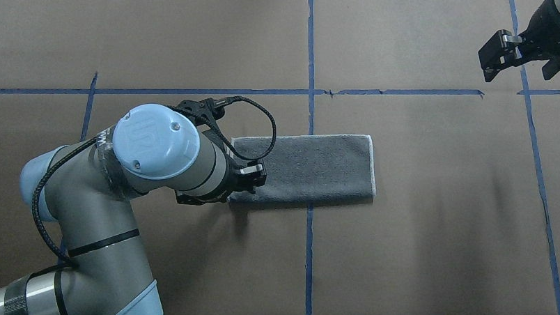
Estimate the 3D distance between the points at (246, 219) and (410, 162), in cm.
29.9
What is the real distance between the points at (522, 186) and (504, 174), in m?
0.03
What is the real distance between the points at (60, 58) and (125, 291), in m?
0.60
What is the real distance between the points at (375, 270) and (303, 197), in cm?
16.7
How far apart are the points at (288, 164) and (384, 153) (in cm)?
17.0
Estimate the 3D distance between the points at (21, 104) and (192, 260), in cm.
43.7
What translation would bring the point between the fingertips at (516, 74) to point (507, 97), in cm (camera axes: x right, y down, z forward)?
5.1, 1.5, 17.0
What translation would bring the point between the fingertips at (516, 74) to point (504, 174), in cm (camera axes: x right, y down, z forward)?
2.8, 15.4, 12.3
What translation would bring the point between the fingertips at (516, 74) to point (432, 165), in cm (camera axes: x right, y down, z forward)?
-9.6, 13.9, 12.5
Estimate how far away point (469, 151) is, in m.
0.86
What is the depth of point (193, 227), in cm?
80.6
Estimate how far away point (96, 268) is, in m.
0.51
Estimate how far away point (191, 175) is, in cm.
54.6
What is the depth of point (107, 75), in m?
0.90
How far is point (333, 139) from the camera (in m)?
0.86
